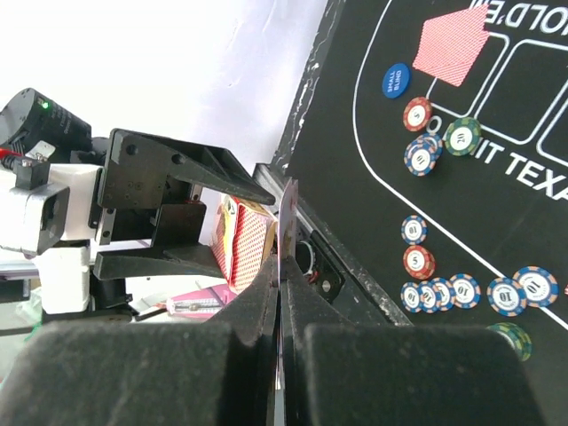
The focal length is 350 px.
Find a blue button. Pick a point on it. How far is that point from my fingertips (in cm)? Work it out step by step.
Where the fingertips would meet: at (280, 262), depth ≈ 14.9 cm
Blue button: at (397, 77), depth ≈ 50.1 cm
Ahead = object depth − fingertip depth = 50.1 − 14.9 = 35.2 cm
Right of the fingertips ≈ 16.5 cm
Down from the fingertips ≈ -22.1 cm
Straight-line distance = √(ahead² + right² + down²) = √(35.2² + 16.5² + (-22.1)²) = 44.7 cm
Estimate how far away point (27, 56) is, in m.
0.571
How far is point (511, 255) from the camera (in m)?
0.365
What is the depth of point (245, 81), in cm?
73.7
